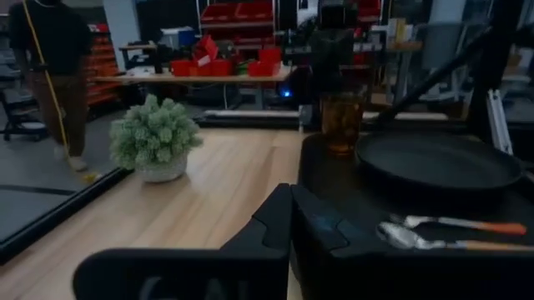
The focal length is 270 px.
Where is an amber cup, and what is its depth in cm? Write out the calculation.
Position in the image: (342, 107)
Edges: (342, 94), (342, 156)
Size in the image = 156 - 94 = 62 px
Physical size ≈ 12.7 cm
Distance from the camera = focal length · physical size / size in the image = 270 · 12.7 / 62 = 55.3 cm
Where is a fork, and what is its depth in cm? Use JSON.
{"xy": [410, 221], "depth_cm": 36.6}
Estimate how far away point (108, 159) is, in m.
2.544
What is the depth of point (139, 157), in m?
0.410
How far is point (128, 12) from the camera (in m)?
4.237
